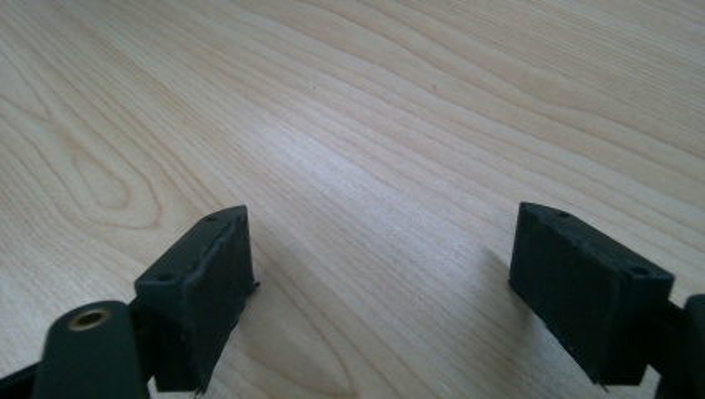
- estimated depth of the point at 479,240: 11.3 cm
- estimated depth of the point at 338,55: 15.1 cm
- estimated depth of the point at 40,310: 10.4 cm
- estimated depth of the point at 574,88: 14.3 cm
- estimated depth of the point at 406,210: 11.8 cm
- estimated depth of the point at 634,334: 6.2 cm
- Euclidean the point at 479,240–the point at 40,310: 13.2 cm
